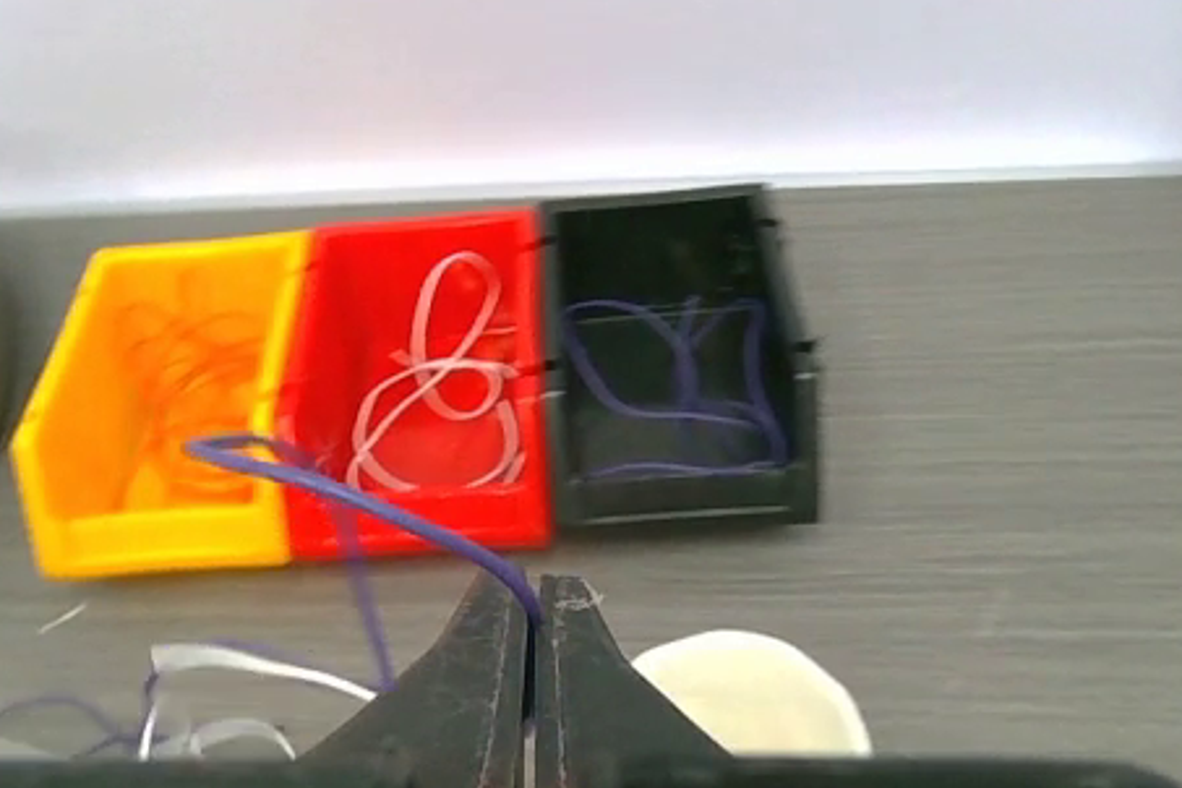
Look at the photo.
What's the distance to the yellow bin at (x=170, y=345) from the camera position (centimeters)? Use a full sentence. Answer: From the lens, the yellow bin at (x=170, y=345) is about 57.9 cm away.
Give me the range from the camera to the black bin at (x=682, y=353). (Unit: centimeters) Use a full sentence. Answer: The camera is separated from the black bin at (x=682, y=353) by 54.4 cm.
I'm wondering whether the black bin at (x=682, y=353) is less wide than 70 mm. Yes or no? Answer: No.
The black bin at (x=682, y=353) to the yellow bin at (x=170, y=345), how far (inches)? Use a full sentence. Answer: The estimated distance from the yellow bin at (x=170, y=345) to the black bin at (x=682, y=353) is 11.3 in.
